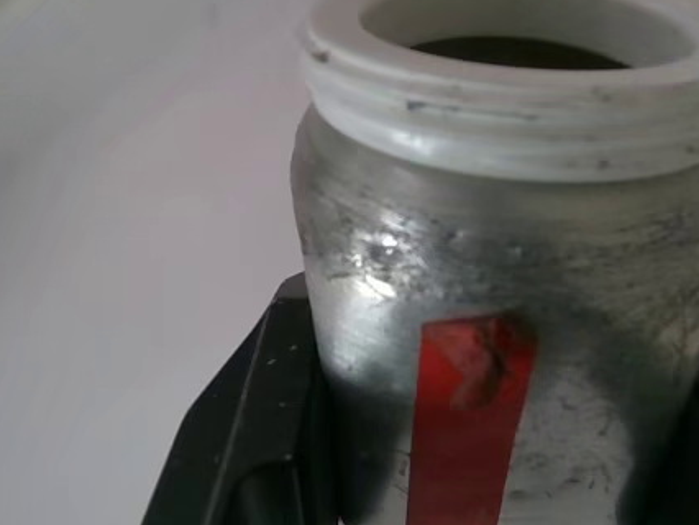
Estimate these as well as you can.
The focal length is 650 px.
Query: Would you say the jar at (x=519, y=289) lies more than 10 centimetres from where the camera is?
Result: No.
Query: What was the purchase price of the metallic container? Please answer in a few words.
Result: Cannot be determined from the photo.
Query: Depth of pixel (x=645, y=291) from the viewer (centimeters)?
Result: Around 5.4 centimetres.
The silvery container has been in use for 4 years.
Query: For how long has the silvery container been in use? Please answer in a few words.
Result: 4 years.
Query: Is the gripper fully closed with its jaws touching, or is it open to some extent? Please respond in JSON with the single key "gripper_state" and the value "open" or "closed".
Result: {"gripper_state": "open"}
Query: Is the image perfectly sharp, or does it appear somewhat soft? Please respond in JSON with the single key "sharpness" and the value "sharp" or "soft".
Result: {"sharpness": "soft"}
